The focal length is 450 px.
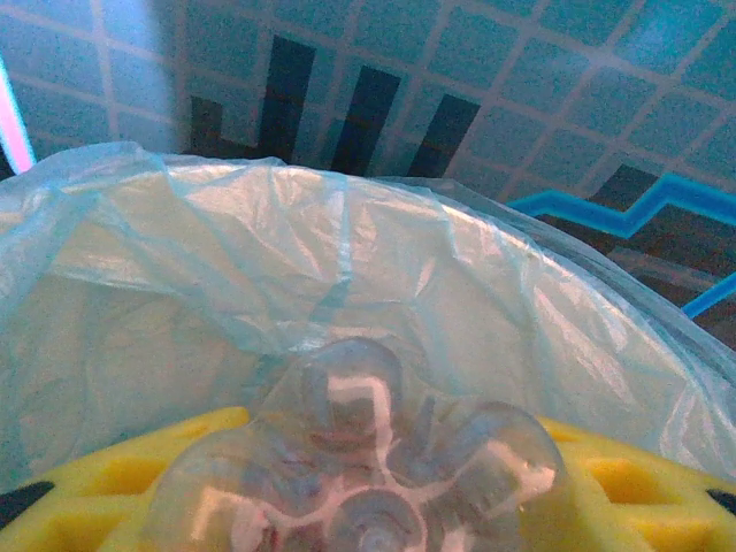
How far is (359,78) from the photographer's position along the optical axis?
0.220 m

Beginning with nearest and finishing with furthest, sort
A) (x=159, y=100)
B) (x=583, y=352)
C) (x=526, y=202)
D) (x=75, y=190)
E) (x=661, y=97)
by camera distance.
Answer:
(x=75, y=190) → (x=583, y=352) → (x=661, y=97) → (x=159, y=100) → (x=526, y=202)

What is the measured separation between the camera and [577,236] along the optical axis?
11.30 inches

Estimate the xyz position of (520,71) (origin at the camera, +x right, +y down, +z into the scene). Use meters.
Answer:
(0.072, -0.097, 0.211)

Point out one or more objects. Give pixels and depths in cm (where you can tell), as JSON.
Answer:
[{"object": "pale blue-green bag", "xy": [345, 265], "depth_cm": 14.7}, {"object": "clear bottle", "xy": [368, 460]}]

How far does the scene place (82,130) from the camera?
25.3cm

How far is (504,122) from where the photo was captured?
0.760 ft

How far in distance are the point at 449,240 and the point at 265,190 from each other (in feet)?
0.196

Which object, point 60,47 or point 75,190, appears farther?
point 60,47

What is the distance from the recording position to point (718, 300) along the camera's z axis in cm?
32.4

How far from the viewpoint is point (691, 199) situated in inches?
10.19

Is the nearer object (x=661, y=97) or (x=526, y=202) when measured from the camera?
(x=661, y=97)

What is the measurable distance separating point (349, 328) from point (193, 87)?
0.158m

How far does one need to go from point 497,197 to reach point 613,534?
0.768 feet

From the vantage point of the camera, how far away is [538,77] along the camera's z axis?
21.2 centimetres

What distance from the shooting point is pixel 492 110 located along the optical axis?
0.745ft

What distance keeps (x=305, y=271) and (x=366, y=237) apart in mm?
23

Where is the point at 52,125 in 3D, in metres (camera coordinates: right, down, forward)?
(-0.180, -0.085, 0.252)
